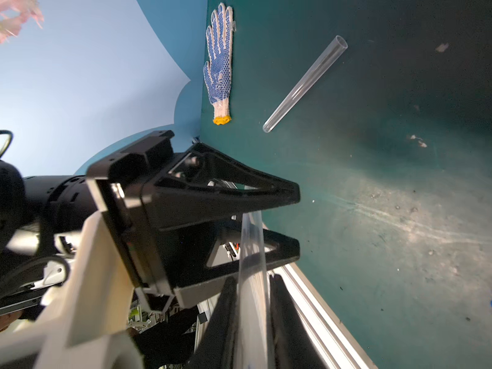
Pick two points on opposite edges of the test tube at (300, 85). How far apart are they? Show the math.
True span: about 14.8 cm
Edges: (262, 127), (343, 39)
Apparent span = sqrt((343 - 262)^2 + (127 - 39)^2) = 120 px
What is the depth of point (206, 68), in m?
0.492
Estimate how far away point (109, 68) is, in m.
0.493
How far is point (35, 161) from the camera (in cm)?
52.8
